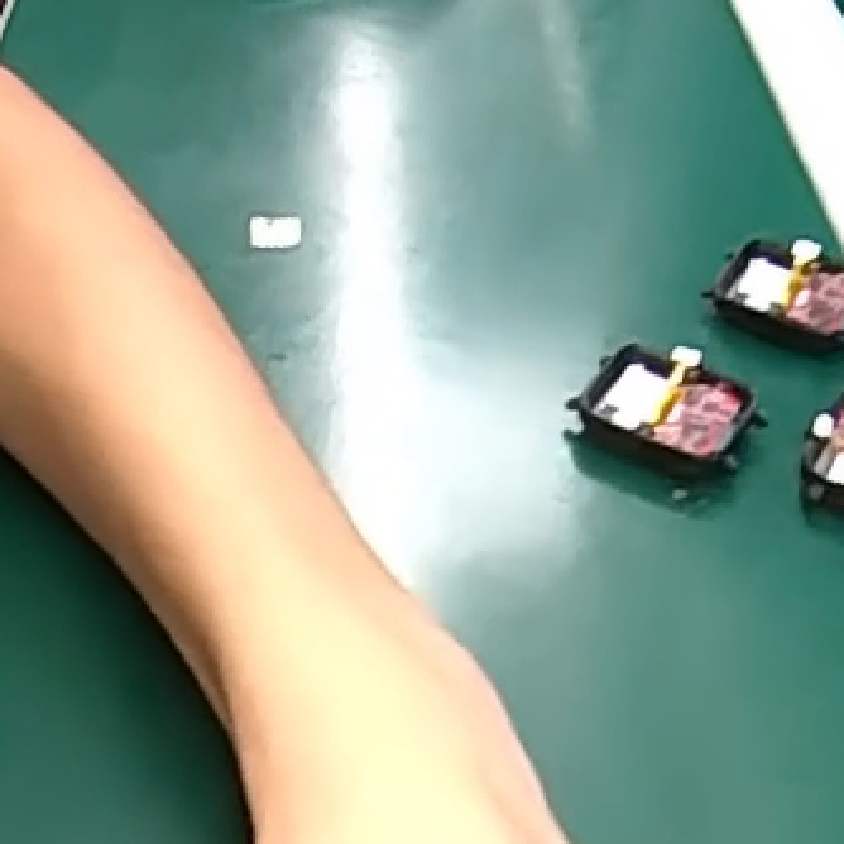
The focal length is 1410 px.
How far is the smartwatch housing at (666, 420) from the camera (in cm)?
38.7
